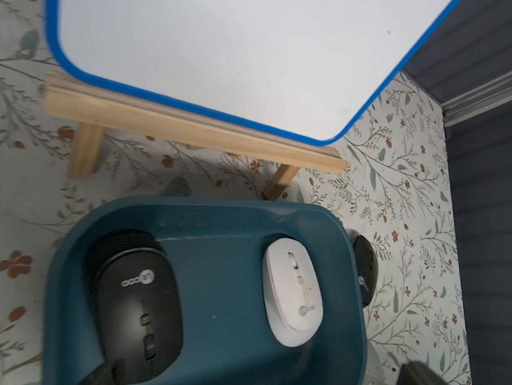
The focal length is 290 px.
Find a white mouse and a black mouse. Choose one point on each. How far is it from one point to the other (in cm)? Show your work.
White mouse: pixel (293, 301), depth ≈ 27.2 cm
Black mouse: pixel (129, 274), depth ≈ 19.6 cm
Offset across the image ≈ 12.6 cm
Depth offset = 27.2 − 19.6 = 7.6 cm
Straight-line distance = √(offset across the image² + depth offset²) = √(12.6² + 7.6²) = 14.7 cm
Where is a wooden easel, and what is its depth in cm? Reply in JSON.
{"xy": [100, 108], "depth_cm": 15.4}
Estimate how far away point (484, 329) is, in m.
0.570
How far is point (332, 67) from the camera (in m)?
0.194
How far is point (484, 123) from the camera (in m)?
0.646
